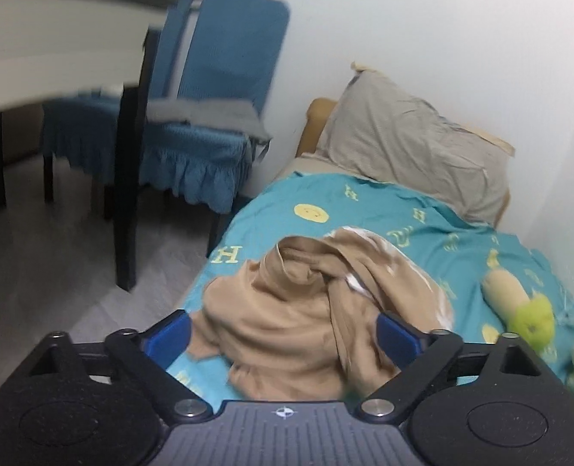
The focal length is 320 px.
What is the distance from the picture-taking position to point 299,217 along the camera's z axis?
1.989 feet

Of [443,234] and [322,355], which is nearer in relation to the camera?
[322,355]

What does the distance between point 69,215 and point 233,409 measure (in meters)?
1.26

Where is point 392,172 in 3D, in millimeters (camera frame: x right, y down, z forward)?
(324, -186, 941)

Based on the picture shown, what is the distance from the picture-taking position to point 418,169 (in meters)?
0.93

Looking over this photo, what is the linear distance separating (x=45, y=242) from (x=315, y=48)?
118.5 cm

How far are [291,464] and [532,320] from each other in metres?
0.58

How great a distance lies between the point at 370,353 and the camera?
0.23 m

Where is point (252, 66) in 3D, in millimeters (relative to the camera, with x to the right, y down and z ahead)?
(-132, -635, 1104)

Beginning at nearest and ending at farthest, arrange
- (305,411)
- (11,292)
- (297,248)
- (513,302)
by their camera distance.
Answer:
(305,411)
(297,248)
(513,302)
(11,292)

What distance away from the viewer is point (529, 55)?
33.64 inches

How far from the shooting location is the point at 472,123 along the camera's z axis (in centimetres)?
103.3

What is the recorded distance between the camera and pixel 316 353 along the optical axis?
0.819ft

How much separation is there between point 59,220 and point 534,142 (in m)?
1.88

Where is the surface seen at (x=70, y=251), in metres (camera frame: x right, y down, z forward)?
(-0.705, 0.055, 0.878)

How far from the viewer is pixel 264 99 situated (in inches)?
46.27

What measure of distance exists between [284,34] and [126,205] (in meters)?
0.86

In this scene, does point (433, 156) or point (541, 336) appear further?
point (433, 156)

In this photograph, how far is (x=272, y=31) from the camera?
1.05 metres

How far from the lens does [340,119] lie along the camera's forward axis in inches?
38.40

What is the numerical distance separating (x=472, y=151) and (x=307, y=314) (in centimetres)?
97.0

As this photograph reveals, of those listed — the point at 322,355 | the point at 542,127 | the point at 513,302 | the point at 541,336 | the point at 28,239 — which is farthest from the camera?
the point at 542,127

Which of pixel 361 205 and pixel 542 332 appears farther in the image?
pixel 361 205
